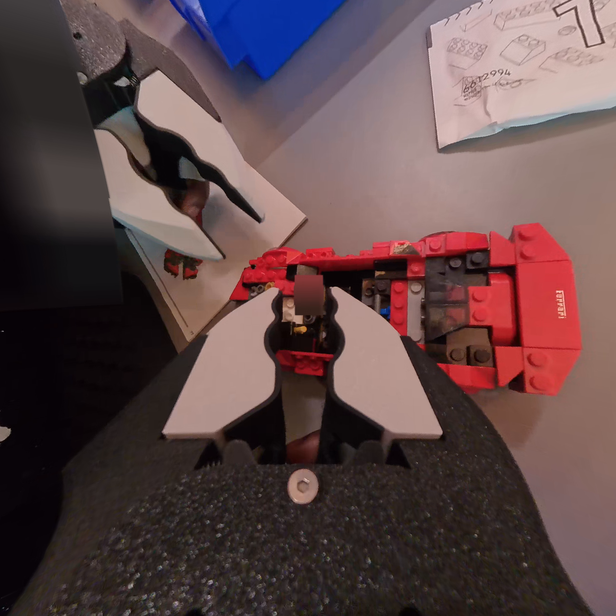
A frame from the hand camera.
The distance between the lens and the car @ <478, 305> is 10 centimetres.
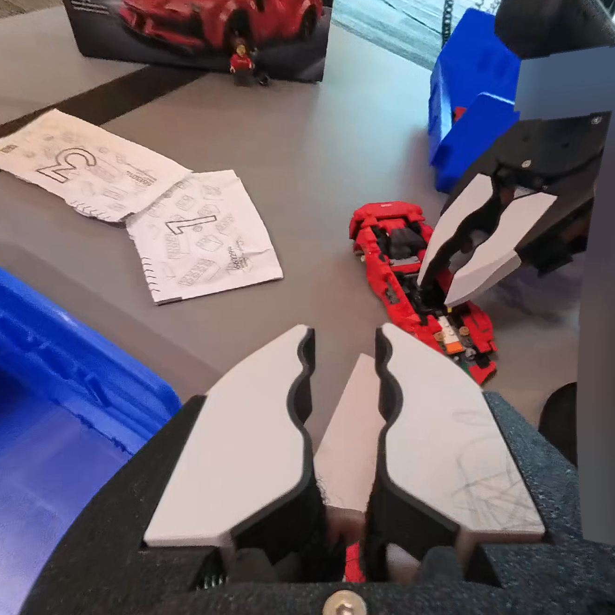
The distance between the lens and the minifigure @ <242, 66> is 46 centimetres.
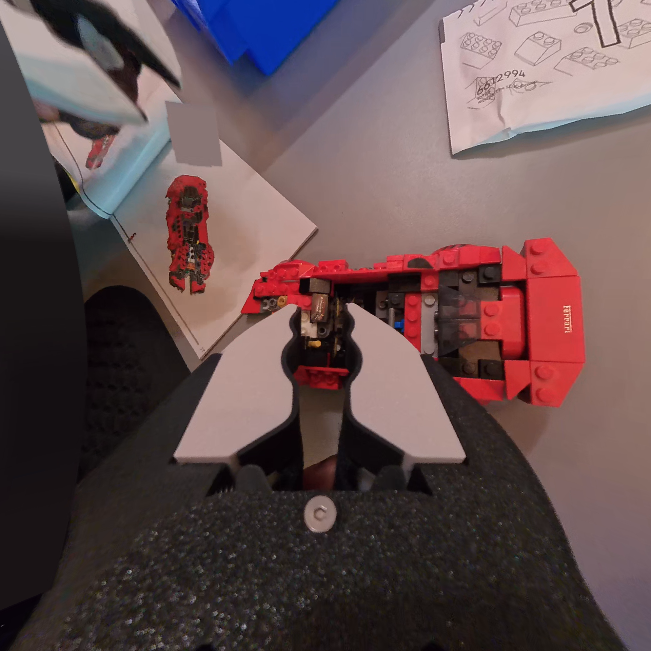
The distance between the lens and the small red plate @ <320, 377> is 15 centimetres.
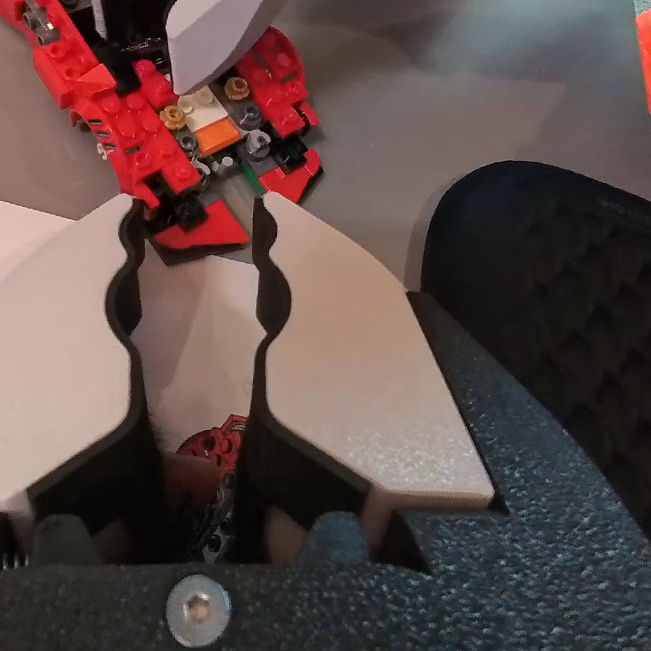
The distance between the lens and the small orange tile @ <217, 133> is 15 centimetres.
